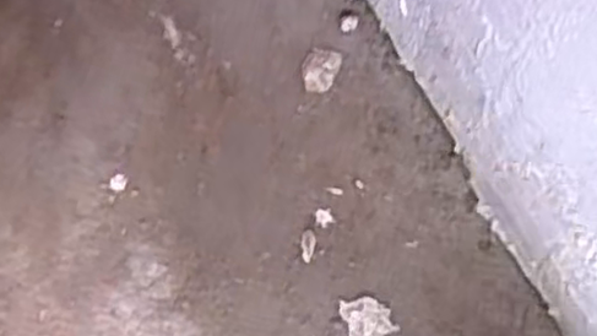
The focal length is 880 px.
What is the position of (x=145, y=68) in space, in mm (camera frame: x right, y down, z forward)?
(-119, -78, 677)

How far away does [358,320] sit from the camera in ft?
1.950

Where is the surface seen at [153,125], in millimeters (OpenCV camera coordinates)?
(-109, -32, 658)

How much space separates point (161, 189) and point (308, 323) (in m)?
0.144

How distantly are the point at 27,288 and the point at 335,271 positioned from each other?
21.1 centimetres

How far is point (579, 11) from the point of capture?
446 millimetres

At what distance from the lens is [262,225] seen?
0.624 metres

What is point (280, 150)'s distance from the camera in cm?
65.2

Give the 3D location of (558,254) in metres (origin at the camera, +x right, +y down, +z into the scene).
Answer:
(0.163, 0.054, 0.559)

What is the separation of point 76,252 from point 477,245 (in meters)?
0.281

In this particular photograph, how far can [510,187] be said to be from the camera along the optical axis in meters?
0.588

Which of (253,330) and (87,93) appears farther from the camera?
(87,93)

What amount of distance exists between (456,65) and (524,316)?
175 mm

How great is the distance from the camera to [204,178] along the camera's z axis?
0.640 metres

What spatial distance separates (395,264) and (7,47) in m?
0.341

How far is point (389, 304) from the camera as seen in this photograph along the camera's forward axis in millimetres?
600

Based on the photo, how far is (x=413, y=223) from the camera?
0.628 metres

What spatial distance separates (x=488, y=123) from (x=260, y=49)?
0.195 m

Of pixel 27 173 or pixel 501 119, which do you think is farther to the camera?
pixel 27 173

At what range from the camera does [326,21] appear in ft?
2.323

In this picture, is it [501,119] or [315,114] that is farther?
[315,114]
